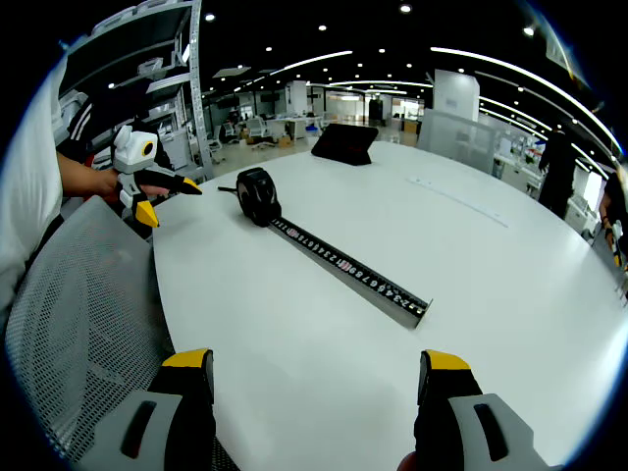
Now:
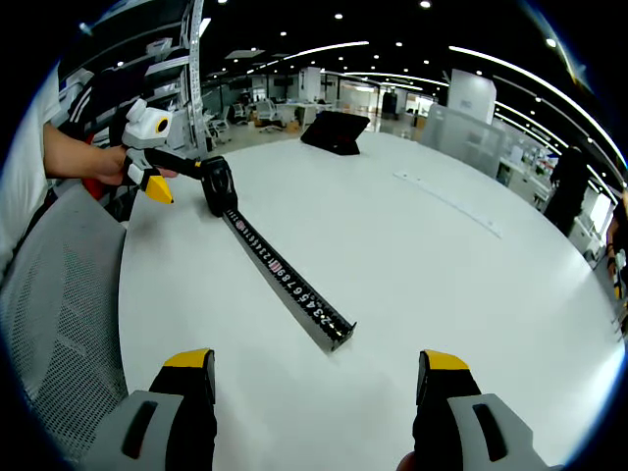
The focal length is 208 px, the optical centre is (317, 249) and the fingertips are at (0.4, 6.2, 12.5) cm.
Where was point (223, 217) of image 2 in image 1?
[269, 226]
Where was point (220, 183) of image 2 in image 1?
[267, 192]
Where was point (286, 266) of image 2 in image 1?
[356, 264]
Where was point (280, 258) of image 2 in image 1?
[347, 258]
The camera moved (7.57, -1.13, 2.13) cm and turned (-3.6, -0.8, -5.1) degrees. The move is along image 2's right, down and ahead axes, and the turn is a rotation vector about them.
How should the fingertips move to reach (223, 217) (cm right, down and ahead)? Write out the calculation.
Same point in image 1: (269, 226)
Lens distortion: too large to triangulate
Depth by eye ~ 28.8 cm
Right of the camera ~ -14.2 cm
Down from the camera ~ -4.8 cm
Offset = (right, down, depth) - fingertips = (-14.2, -4.8, 28.8) - (0.4, 6.2, 12.5) = (-14.6, -11.0, 16.3) cm
Would closing now pinch that exact spot? no
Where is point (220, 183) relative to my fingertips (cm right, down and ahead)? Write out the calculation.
Same point in image 1: (267, 192)
Lens distortion: too large to triangulate
Depth by eye ~ 27.2 cm
Right of the camera ~ -14.3 cm
Down from the camera ~ -9.8 cm
Offset = (right, down, depth) - fingertips = (-14.3, -9.8, 27.2) - (0.4, 6.2, 12.5) = (-14.7, -16.0, 14.7) cm
Would closing now pinch that exact spot? no
